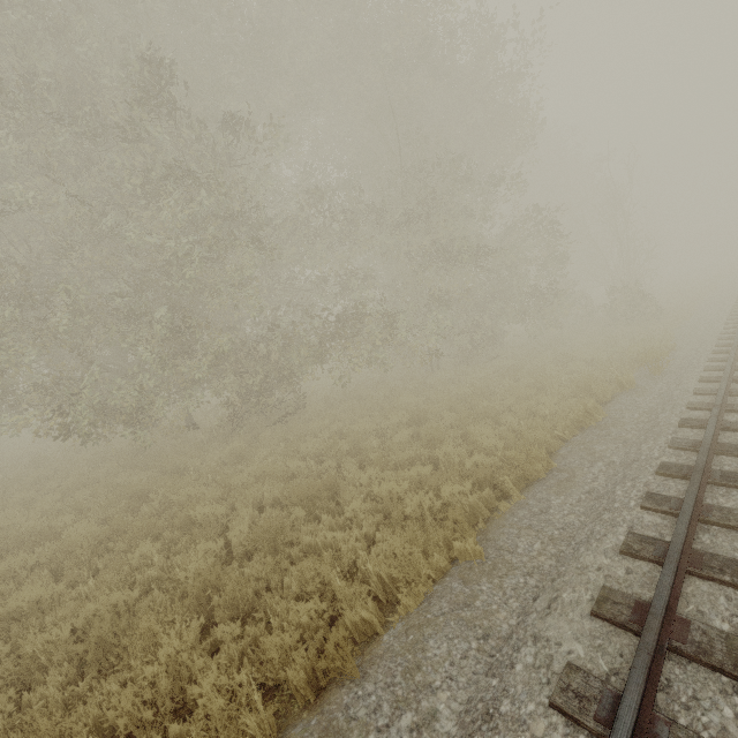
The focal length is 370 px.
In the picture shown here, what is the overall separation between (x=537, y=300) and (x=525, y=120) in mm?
8444

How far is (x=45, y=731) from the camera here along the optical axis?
3.51 m

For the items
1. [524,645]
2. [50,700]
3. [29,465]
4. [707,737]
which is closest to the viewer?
[707,737]

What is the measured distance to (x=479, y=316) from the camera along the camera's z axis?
687 inches

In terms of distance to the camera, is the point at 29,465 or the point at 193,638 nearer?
the point at 193,638

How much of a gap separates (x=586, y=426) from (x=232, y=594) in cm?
743

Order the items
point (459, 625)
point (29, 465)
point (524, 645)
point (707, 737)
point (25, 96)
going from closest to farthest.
point (707, 737)
point (524, 645)
point (459, 625)
point (25, 96)
point (29, 465)

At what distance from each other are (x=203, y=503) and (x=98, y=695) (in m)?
3.52

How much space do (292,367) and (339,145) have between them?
12.3 m

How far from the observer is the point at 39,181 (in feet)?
31.7

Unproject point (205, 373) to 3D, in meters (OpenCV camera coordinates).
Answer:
(-5.16, 0.13, 11.68)

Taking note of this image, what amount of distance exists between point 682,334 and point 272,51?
18556 millimetres

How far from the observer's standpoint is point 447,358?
1884 centimetres

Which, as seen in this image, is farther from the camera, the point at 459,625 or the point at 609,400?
the point at 609,400

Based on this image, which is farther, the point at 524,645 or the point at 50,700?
the point at 50,700

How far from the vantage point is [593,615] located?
3.41 m

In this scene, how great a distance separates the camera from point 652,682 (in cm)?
274

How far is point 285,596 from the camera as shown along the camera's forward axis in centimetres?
507

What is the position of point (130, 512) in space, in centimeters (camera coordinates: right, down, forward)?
(-536, 323, 831)

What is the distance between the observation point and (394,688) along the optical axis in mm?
3254

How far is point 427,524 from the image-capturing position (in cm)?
590

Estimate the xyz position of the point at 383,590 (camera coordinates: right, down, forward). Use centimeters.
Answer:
(20, 305, 507)
